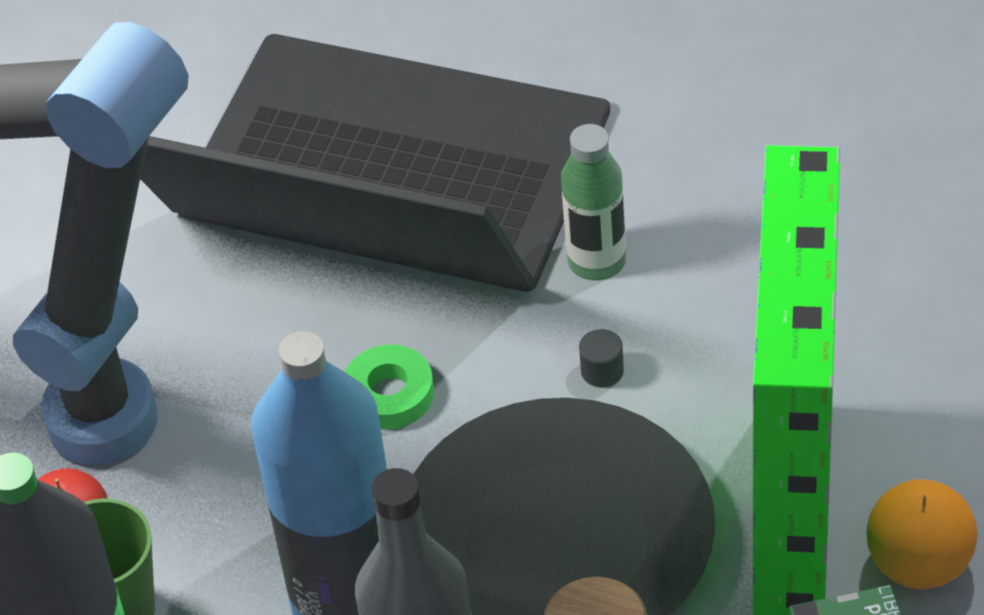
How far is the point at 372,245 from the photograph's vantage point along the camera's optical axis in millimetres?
2336

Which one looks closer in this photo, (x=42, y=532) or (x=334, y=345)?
(x=42, y=532)

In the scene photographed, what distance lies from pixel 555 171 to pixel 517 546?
0.38 metres

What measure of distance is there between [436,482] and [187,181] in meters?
0.32

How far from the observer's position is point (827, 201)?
1984mm

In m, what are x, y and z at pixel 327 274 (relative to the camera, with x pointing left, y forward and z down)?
(0.136, 2.369, -0.027)

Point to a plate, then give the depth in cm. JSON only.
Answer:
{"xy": [567, 505], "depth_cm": 219.7}

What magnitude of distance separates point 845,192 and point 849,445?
0.864 ft

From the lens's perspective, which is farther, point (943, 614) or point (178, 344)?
point (178, 344)

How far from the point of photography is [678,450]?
2.20 metres

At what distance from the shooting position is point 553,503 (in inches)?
86.59

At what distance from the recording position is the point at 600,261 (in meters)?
2.33

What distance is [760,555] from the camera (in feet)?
6.67

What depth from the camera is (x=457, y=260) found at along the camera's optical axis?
2306mm

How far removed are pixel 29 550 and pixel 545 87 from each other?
767mm

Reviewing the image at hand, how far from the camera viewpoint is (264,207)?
231.2 centimetres

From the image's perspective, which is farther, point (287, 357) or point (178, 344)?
point (178, 344)

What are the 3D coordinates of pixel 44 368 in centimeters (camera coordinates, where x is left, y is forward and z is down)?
(34.1, 218.5, 4.7)
